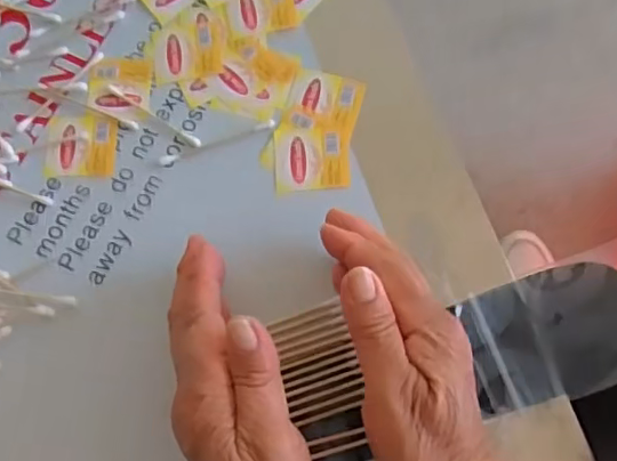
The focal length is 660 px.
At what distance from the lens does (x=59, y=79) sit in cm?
41.4

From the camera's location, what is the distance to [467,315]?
1.146ft

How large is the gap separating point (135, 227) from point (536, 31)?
0.784 meters

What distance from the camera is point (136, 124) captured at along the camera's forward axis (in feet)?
1.316

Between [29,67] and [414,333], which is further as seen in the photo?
[29,67]

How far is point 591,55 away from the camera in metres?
0.938

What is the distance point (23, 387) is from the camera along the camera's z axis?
0.353m

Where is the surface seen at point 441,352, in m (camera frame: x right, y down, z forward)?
(0.056, 0.051, 0.276)

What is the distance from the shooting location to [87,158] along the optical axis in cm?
39.7

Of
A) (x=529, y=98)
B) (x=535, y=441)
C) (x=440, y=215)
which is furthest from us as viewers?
(x=529, y=98)

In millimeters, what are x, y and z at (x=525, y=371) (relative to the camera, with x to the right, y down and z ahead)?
(111, 72, 338)

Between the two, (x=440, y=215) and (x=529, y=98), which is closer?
(x=440, y=215)

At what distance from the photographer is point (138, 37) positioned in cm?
42.2

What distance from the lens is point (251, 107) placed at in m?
0.400

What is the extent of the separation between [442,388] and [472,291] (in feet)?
0.328

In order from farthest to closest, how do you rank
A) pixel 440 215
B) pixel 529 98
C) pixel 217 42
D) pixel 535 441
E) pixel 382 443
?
pixel 529 98
pixel 217 42
pixel 440 215
pixel 535 441
pixel 382 443

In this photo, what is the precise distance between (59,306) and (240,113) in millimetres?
153

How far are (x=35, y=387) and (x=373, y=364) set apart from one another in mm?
191

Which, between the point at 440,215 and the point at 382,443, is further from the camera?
the point at 440,215

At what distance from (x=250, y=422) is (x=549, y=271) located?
17.8 cm

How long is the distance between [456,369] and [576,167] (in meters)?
0.676

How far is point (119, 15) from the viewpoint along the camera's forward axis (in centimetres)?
42.8

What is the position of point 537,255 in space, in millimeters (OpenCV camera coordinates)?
(265, 28, 762)
